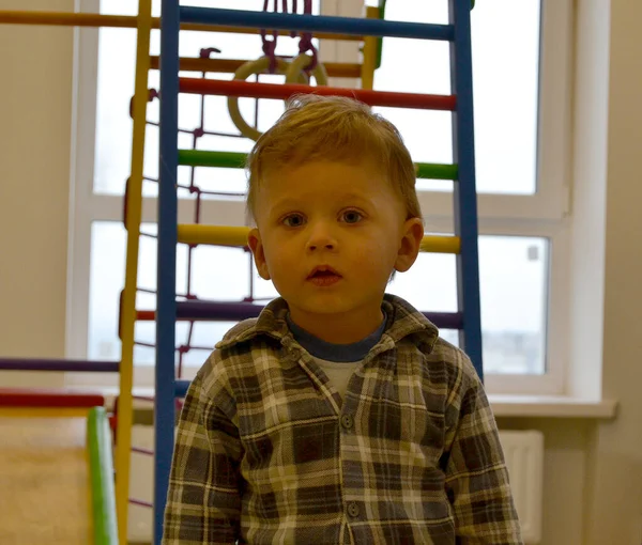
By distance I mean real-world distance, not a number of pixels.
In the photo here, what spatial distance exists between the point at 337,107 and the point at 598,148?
1.70 meters

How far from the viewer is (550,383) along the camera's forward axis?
2.71 meters

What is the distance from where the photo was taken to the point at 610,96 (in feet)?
8.10

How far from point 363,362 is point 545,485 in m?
1.72

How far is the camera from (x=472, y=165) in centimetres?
160

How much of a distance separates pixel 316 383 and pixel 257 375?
7cm

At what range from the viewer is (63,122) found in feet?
7.91

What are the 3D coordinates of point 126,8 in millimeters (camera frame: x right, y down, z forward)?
(-580, -790, 2627)

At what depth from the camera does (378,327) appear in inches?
41.6

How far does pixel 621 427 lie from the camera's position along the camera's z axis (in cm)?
247

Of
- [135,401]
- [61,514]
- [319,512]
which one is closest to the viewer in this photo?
[319,512]

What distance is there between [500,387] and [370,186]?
1834 mm

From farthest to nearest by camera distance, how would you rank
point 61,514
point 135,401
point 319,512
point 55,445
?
1. point 135,401
2. point 55,445
3. point 61,514
4. point 319,512

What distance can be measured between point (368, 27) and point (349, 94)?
154 millimetres

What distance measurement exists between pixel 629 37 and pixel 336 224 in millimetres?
1832

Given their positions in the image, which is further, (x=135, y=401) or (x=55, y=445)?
(x=135, y=401)

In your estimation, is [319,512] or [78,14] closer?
[319,512]

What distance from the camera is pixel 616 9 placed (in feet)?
8.11

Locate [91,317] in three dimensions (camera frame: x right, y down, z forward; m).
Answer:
(-0.68, 0.13, 2.60)

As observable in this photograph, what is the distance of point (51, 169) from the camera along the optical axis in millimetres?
2400

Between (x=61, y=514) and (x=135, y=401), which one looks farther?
(x=135, y=401)

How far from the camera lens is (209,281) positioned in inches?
103

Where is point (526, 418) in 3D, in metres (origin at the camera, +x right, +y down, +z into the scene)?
(0.59, 0.42, 2.54)
